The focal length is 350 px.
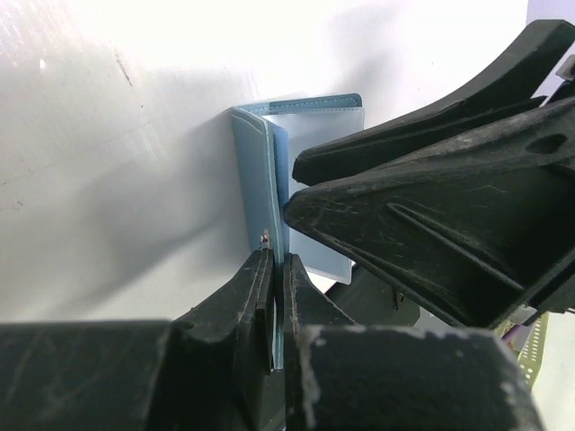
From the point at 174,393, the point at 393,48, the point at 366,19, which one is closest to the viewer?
the point at 174,393

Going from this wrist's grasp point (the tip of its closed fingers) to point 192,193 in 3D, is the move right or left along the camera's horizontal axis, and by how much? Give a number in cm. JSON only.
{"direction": "left", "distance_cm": 4.5}

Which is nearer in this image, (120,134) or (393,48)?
(120,134)

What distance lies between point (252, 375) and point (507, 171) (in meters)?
0.088

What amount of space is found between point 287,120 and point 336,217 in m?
0.100

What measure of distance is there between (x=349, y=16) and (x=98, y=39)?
0.523ft

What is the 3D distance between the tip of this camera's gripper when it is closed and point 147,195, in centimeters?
7.0

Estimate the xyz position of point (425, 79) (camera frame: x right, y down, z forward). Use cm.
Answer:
(12.2, -12.3, 31.4)

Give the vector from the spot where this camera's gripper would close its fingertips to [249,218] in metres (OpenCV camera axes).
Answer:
(-0.018, -0.015, 0.053)

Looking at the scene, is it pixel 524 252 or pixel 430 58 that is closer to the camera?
pixel 524 252

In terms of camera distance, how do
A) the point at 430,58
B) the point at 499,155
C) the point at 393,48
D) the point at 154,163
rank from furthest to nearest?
1. the point at 430,58
2. the point at 393,48
3. the point at 154,163
4. the point at 499,155

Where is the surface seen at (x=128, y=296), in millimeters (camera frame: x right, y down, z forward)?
(-79, 39, 171)

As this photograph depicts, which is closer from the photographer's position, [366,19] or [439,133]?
[439,133]

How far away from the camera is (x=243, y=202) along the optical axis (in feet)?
0.669

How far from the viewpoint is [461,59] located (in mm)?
352

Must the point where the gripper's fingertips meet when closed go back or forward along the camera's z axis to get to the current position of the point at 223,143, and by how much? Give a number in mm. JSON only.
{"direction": "forward", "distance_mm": 38}

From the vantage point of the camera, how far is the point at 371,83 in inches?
10.32

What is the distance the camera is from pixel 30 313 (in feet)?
0.470

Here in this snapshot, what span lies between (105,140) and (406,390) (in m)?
0.155

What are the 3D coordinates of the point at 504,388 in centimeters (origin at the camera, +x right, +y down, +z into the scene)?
(1.9, 1.5, 3.0)

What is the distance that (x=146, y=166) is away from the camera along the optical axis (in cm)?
16.3

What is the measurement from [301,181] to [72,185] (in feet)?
0.319

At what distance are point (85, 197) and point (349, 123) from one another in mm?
145

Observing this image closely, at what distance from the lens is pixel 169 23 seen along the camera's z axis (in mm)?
154

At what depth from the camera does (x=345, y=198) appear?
117 millimetres

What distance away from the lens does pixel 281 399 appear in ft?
0.206

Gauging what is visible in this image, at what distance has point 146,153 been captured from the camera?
16.1 centimetres
